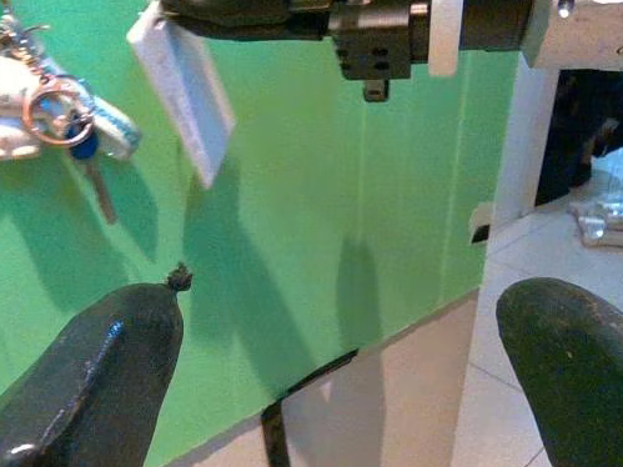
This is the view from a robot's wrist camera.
Query: What's the distance from my viewpoint to the spot at pixel [51, 413]? Report lengths in centimeters. Just the number.
Result: 6.0
Query: Say the depth of the spot at pixel [584, 345]. Report lengths in centimeters. Just the number.
Result: 7.8
Query: From the camera, how far is the spot at pixel [342, 422]? Report lengths in centimeters. Just the number.
Result: 46.3
Query: For the spot at pixel [318, 197] and the spot at pixel [604, 9], which is farther from the camera?
Result: spot at pixel [318, 197]
